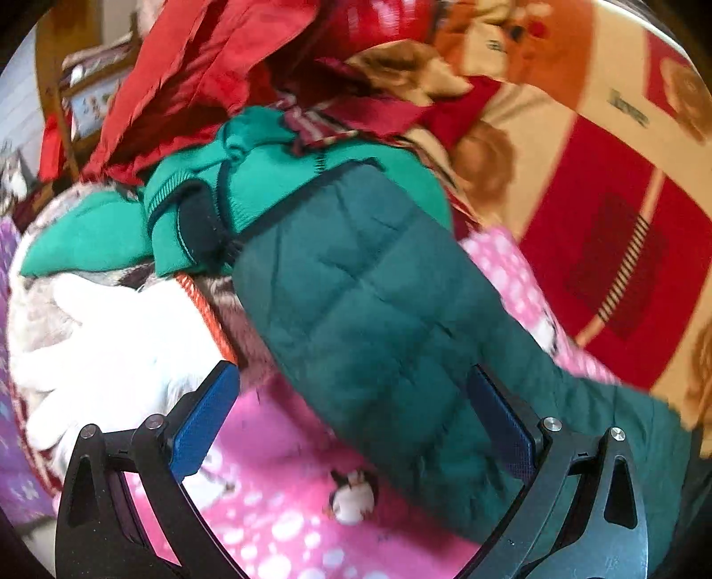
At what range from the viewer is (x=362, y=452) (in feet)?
0.402

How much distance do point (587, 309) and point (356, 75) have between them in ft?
1.119

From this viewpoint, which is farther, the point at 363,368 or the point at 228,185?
the point at 228,185

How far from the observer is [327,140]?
0.189 m

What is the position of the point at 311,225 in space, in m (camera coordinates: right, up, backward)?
(-0.021, 0.034, -0.136)

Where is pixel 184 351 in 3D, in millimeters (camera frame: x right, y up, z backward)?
(-89, -31, -124)

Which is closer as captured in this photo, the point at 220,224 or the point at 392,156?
the point at 220,224

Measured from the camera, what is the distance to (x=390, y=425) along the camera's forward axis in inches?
4.95

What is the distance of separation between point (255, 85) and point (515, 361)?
12.42 inches

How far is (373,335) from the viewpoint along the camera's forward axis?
0.135m

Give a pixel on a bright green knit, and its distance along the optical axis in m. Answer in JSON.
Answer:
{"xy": [249, 178], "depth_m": 0.166}

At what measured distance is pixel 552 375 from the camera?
16.0 centimetres

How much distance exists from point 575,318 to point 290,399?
293 mm

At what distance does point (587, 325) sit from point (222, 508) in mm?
360

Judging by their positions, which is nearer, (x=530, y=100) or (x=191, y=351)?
(x=191, y=351)

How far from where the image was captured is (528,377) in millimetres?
156

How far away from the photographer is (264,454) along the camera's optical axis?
12.2 centimetres

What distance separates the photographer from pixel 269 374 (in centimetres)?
14.2
